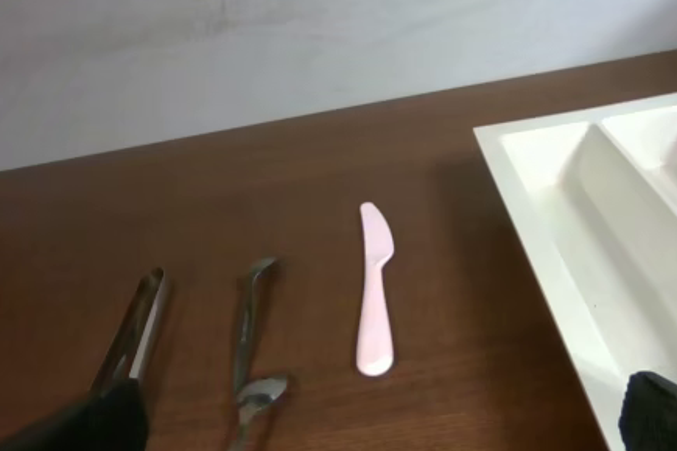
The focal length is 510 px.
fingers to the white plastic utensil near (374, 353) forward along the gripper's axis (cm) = 16.6
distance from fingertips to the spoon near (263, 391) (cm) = 21.8
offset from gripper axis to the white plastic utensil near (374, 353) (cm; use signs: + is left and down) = [0.8, 13.1]
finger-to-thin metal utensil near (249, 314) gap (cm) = 27.1
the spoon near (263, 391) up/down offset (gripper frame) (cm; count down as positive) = 14.3
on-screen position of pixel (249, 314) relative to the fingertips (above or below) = above
